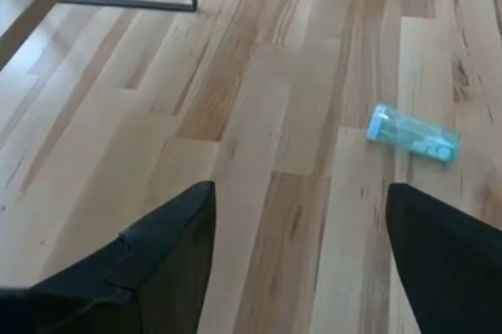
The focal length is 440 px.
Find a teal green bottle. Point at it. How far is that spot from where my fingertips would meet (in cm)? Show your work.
Where the fingertips would meet: at (310, 204), depth ≈ 11.0 cm
Teal green bottle: at (397, 129), depth ≈ 31.5 cm
Forward = object depth − fingertip depth = 31.5 − 11.0 = 20.5 cm
Right of the fingertips ≈ 8.2 cm
Down from the fingertips ≈ -1.8 cm
Total distance = √(forward² + right² + down²) = √(20.5² + 8.2² + (-1.8)²) = 22.2 cm
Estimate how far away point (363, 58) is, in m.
0.39
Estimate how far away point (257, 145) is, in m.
0.34
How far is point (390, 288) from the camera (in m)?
0.27
